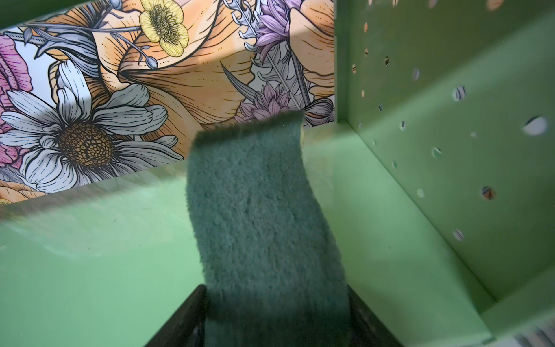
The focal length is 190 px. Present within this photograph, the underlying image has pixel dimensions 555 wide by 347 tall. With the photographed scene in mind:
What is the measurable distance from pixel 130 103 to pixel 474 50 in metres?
0.39

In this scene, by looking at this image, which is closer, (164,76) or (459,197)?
(459,197)

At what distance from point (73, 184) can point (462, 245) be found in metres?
0.59

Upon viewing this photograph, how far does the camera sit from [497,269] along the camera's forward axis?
85 mm

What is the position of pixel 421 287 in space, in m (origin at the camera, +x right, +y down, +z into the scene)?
(0.076, 0.049, 0.098)

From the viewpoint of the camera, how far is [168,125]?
337 mm

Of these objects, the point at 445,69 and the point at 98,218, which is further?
the point at 98,218

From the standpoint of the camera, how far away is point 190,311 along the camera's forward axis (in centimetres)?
7.4

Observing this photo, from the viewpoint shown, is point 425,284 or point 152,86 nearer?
point 425,284

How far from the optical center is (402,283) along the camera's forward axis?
10.1cm

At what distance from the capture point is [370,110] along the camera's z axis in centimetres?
16.5

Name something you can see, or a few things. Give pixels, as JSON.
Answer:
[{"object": "wavy dark-green sponge", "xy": [258, 225]}]

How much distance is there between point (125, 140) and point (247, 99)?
0.758 feet

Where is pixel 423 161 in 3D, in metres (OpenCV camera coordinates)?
(0.091, -0.012, 0.116)

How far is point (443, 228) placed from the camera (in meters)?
0.11

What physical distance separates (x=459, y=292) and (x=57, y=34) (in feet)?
1.52

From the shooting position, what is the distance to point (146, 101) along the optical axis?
311 millimetres

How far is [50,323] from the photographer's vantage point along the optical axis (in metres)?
0.12
